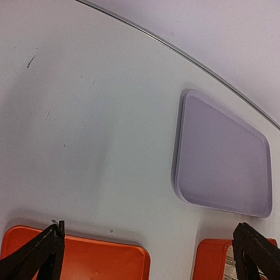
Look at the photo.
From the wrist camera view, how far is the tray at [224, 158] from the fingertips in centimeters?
32.4cm
